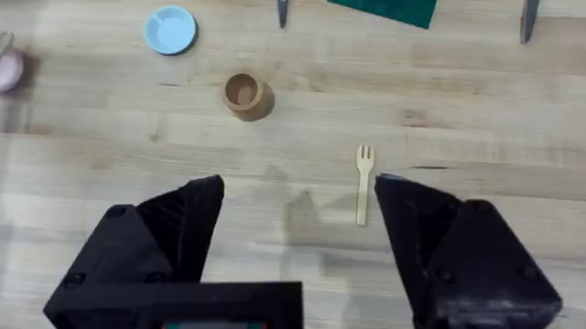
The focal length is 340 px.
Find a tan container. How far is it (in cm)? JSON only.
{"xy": [244, 94], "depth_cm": 47.3}
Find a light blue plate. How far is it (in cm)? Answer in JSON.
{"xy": [170, 29], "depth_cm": 52.1}
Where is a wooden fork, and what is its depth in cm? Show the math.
Location: (363, 185)
Edge pixels: (365, 145), (365, 224)
Size in pixels = 224 - 145 = 79 px
Physical size ≈ 11.2 cm
Distance from the camera = focal length × physical size / size in pixels = 340 × 11.2 / 79 = 48.2 cm
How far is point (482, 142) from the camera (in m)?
0.477
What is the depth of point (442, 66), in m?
0.497
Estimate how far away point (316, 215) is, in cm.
47.3
